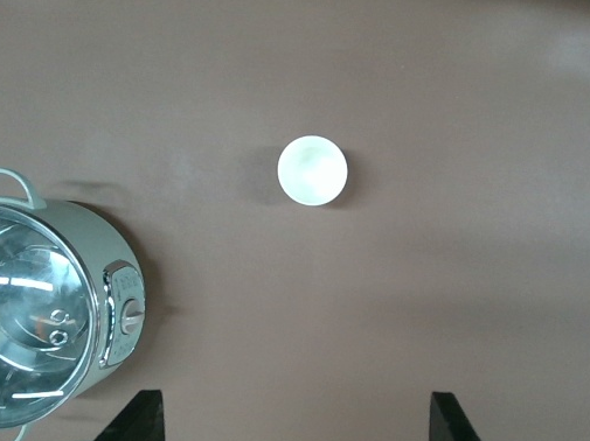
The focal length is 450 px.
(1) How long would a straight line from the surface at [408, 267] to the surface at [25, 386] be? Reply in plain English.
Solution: About 48.3 cm.
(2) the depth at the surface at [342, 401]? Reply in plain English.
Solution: Its depth is about 59.4 cm.
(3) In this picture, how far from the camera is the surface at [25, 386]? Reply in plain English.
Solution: 53.4 cm or so.
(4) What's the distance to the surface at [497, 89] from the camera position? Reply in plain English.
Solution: That's 56.8 cm.
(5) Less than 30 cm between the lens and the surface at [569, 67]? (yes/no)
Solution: No
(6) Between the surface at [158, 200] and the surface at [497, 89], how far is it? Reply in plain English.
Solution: Somewhere around 46.0 cm.
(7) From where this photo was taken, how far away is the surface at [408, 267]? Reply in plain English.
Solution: 58.3 cm.
